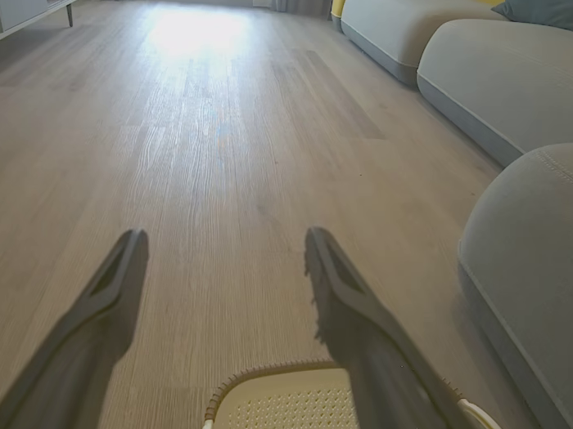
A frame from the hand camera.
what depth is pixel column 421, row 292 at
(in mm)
Maybe 834 millimetres.

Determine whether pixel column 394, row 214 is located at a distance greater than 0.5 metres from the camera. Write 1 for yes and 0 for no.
1

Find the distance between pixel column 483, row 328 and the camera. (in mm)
About 709 millimetres from the camera.

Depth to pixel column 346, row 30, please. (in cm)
That's 252.6 centimetres.

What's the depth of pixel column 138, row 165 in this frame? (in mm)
Depth: 1064 millimetres.

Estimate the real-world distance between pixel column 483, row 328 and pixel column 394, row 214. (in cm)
That's roughly 39.2 centimetres.

